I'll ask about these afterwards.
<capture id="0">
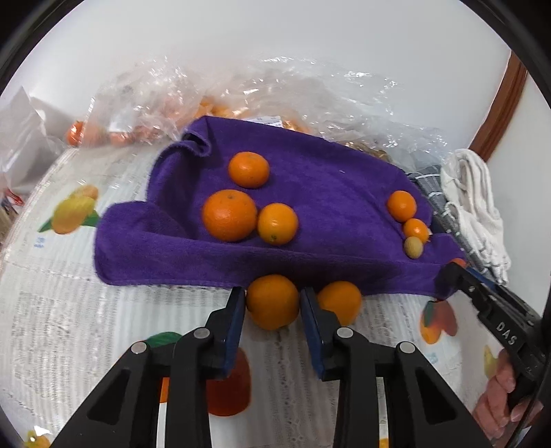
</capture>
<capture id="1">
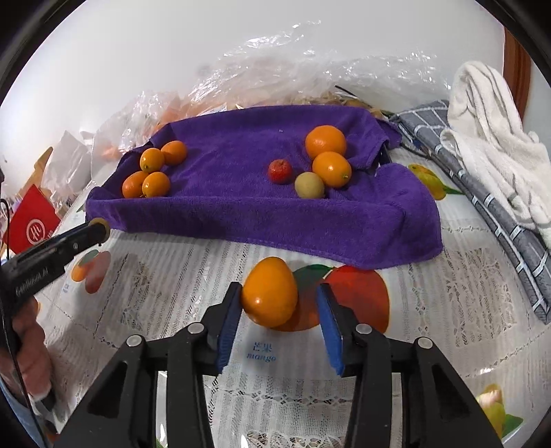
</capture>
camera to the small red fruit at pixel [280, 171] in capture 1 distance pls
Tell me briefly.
The camera is 7.2 inches from the small red fruit at pixel [280, 171] in capture 1.
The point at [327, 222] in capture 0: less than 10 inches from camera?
Yes
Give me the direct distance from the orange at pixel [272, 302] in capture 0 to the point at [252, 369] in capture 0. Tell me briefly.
Roughly 1.8 inches.
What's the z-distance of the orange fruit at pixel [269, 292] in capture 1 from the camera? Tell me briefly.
Somewhere near 4.1 inches.
